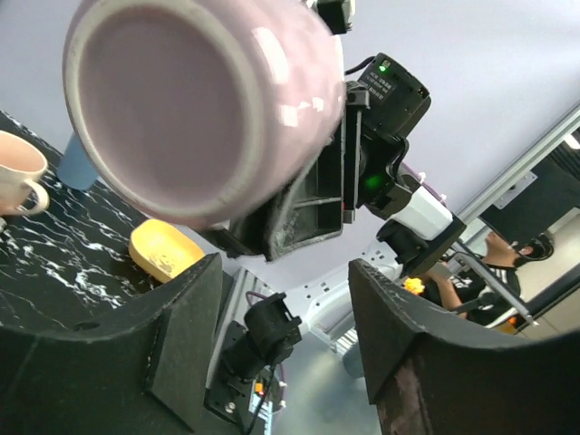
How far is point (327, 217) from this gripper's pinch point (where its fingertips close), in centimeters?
8.8

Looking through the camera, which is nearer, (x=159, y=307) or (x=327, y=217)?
(x=159, y=307)

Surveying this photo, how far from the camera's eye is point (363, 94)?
0.23 m

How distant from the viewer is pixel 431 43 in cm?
68.7

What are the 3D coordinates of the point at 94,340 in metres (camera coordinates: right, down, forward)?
(-0.032, 0.020, 0.057)

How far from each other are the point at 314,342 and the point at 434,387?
0.82 metres

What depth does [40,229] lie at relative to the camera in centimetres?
52.6

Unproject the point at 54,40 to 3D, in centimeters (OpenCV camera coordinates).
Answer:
(-47.3, -36.1, 69.8)

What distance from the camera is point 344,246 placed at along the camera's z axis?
85.9 centimetres

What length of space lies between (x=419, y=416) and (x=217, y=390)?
51.2 centimetres

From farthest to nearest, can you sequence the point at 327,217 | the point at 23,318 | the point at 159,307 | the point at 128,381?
the point at 23,318
the point at 327,217
the point at 159,307
the point at 128,381

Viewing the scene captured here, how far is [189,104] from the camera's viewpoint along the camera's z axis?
0.363 ft

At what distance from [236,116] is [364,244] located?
2.556ft

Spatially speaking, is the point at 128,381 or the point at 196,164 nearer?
the point at 128,381

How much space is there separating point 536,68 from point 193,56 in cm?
84.7

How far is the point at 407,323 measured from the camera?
0.08 meters

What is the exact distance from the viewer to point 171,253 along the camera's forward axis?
0.69 metres

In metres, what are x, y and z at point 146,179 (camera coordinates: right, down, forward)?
(-0.053, -0.015, 0.128)

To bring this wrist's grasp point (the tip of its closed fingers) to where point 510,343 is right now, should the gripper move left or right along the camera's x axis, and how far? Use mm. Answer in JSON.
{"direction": "right", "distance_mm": 41}

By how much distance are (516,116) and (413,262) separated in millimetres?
454

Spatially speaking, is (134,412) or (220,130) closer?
(134,412)

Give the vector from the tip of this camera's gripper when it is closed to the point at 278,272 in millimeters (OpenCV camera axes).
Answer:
(-30, 110, 742)

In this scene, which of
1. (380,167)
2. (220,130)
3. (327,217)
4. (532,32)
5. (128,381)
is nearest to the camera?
(128,381)

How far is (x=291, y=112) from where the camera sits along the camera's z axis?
10.9 cm

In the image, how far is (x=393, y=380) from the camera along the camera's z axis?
3.42 inches

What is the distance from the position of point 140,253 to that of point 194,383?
53.3 cm

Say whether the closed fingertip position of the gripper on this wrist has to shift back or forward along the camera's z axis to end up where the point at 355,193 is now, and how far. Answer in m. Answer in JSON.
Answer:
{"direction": "forward", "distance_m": 0.098}
